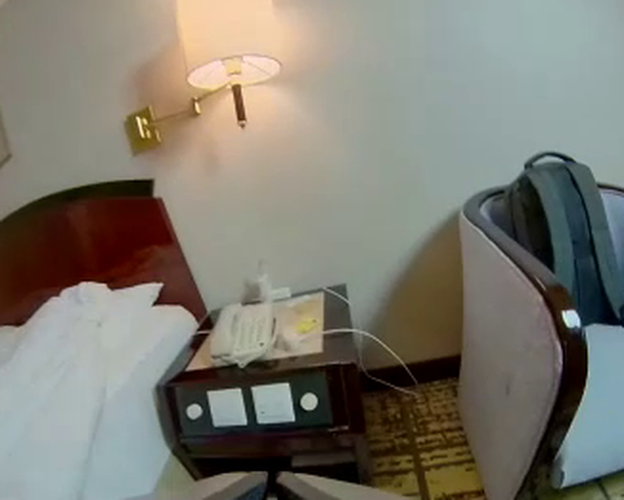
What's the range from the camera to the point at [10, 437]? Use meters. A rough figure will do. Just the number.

0.28

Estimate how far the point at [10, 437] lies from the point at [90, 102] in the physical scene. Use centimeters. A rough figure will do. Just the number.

109

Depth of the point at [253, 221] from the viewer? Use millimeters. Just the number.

963

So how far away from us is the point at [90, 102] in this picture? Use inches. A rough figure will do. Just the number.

34

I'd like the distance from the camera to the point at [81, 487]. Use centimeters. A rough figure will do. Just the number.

31

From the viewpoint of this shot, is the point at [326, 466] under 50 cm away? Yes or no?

No

